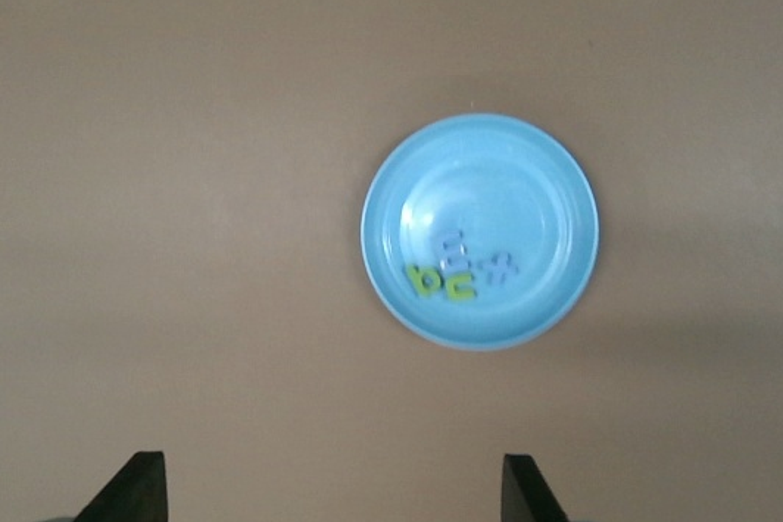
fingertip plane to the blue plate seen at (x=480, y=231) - 0.35 m
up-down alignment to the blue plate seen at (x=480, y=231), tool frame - 0.07 m up
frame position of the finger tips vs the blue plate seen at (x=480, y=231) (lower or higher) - Lower
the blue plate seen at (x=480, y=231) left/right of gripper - Right
